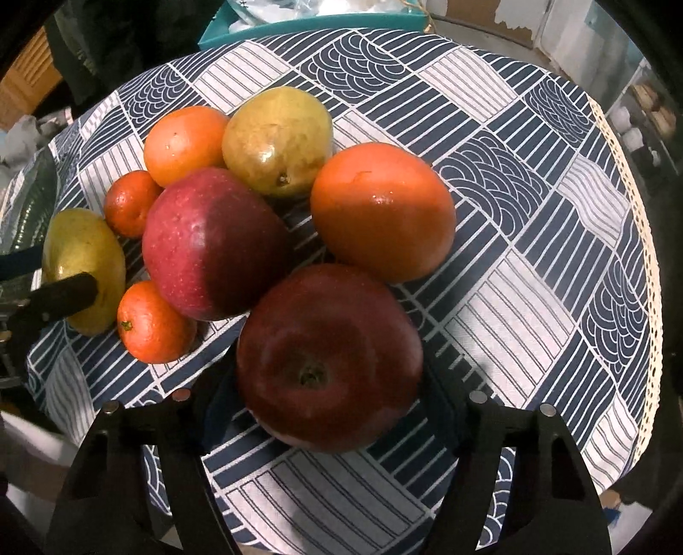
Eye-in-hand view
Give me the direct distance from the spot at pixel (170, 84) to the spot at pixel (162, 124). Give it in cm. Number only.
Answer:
14.6
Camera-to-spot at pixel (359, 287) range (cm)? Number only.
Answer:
8.2
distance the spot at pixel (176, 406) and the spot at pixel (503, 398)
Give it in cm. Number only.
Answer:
15.3
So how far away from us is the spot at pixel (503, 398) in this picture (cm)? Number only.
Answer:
11.1
